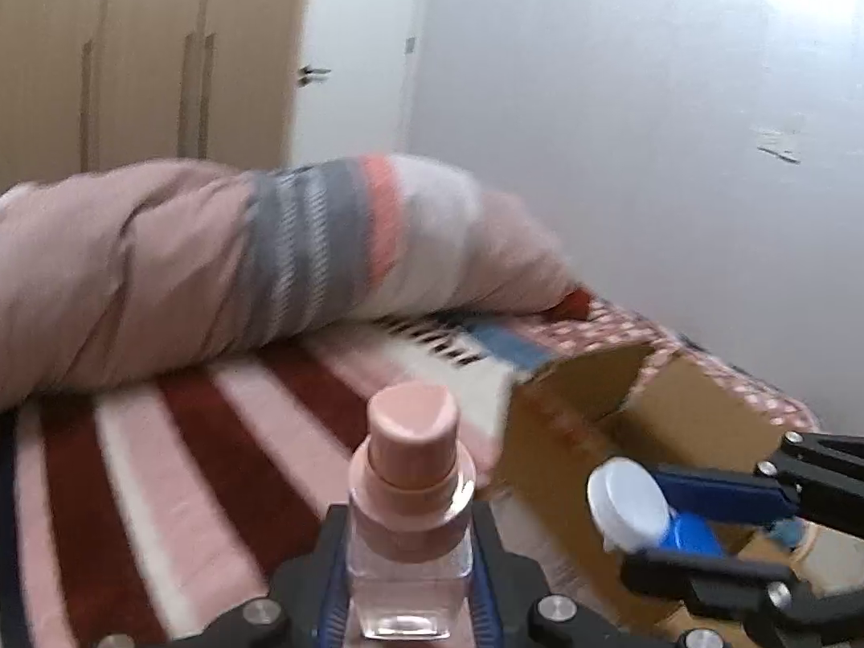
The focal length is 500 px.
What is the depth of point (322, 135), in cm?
254.1
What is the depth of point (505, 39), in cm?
206.3
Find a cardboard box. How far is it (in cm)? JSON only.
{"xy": [603, 408], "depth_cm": 35.8}
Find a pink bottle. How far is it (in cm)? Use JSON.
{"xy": [411, 481], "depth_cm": 8.7}
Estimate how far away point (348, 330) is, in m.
0.691
